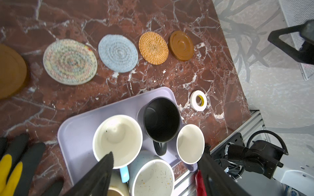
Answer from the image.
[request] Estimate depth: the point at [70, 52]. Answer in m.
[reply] around 0.267 metres
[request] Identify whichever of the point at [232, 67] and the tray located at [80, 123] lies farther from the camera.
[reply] the point at [232, 67]
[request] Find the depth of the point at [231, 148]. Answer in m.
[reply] around 0.410 metres
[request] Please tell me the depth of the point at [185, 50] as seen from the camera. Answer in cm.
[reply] around 41.6 centimetres
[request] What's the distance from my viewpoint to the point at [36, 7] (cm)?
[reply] around 25.7 centimetres
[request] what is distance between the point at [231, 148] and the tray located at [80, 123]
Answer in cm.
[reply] around 49.5 centimetres
